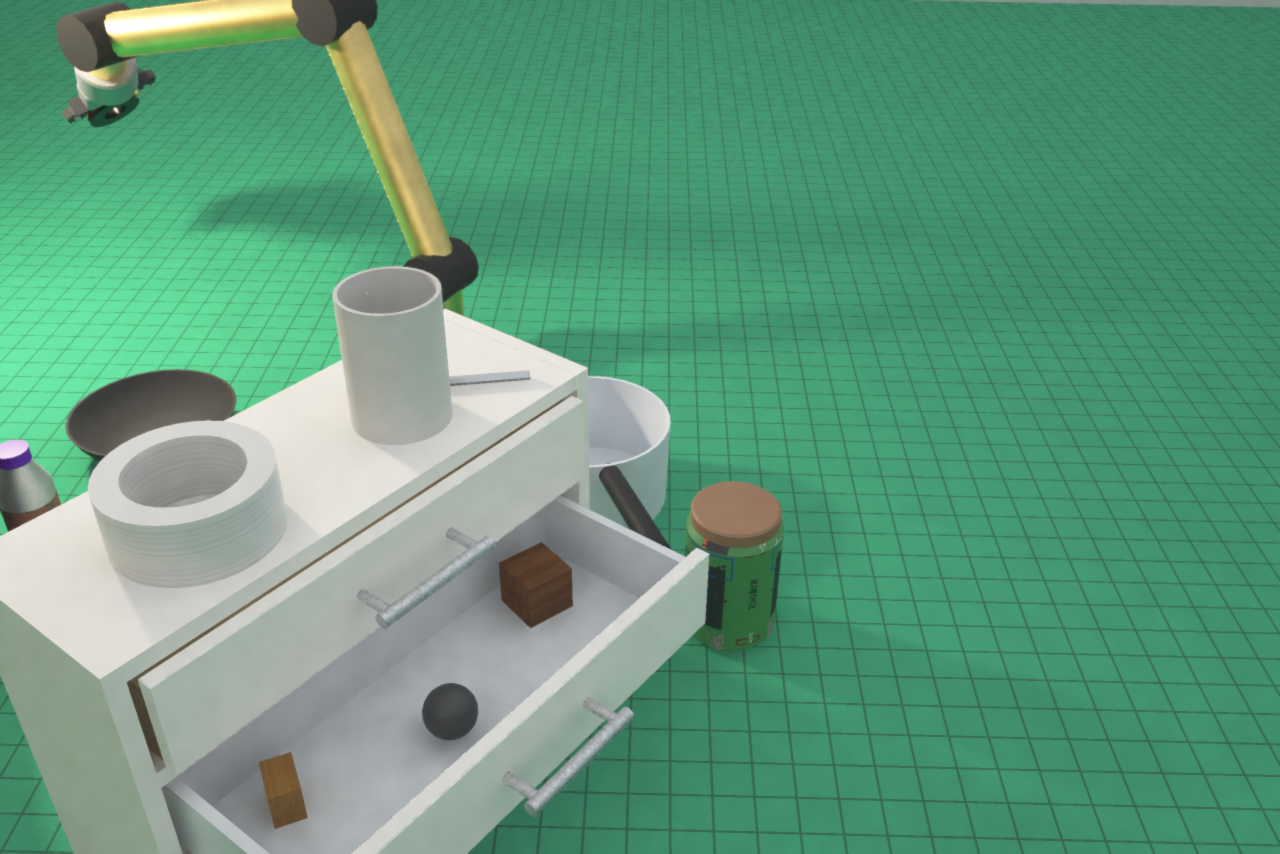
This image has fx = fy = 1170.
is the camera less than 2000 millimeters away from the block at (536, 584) yes
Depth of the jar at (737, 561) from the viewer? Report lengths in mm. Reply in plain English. Roughly 999 millimeters from the viewpoint.
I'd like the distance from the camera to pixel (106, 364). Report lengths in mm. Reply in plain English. Maybe 1466 millimeters.
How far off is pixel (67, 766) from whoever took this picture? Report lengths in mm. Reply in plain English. Maybe 772 millimeters.
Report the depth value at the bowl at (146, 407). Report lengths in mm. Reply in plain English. Maybe 1357 millimeters.
